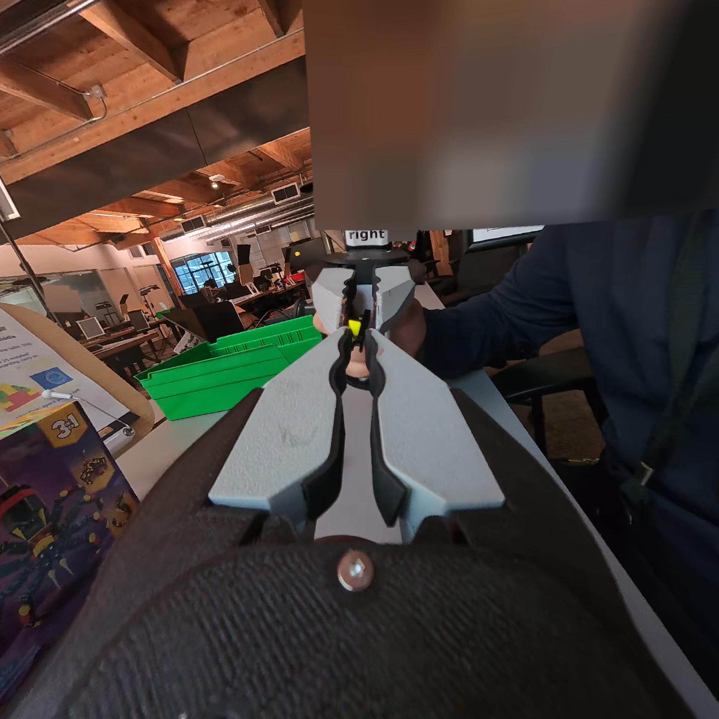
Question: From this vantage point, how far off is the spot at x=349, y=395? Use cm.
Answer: 46.7 cm

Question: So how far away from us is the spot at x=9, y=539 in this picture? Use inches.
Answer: 7.9 in

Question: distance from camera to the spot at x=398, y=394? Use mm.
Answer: 94 mm

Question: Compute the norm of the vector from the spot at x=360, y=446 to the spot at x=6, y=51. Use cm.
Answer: 406.7 cm

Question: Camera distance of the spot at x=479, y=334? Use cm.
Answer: 41.3 cm

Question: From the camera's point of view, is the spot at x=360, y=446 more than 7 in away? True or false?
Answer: true

